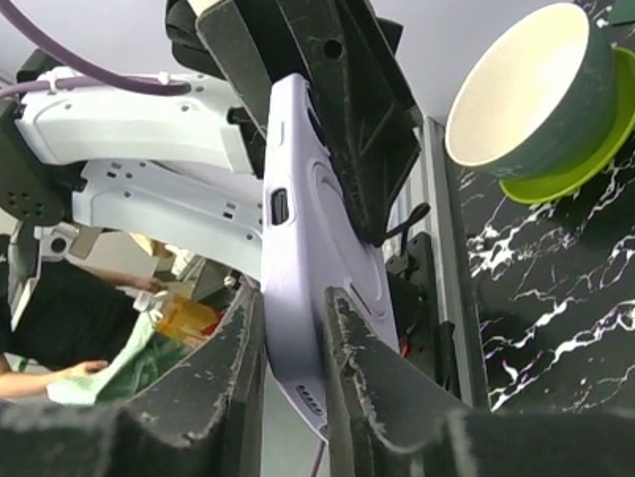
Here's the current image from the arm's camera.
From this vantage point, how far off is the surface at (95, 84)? 45.0 cm
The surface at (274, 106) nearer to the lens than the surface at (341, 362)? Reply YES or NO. NO
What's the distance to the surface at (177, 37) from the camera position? 35.3 cm
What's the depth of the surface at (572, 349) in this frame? 43.2 cm
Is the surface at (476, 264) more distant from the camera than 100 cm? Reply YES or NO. NO
